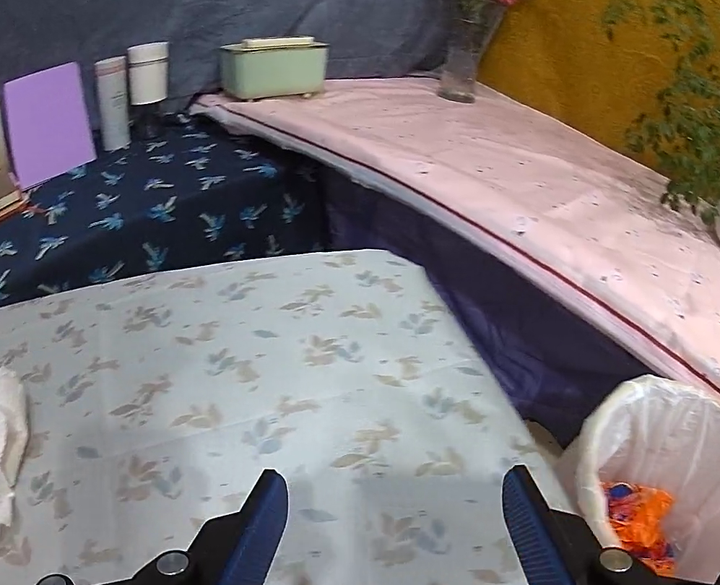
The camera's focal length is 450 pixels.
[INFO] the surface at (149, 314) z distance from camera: 0.35 m.
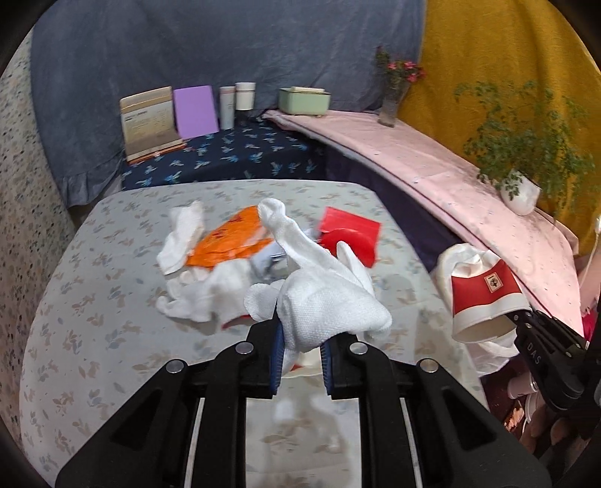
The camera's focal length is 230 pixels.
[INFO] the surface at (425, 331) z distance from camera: 0.26 m.
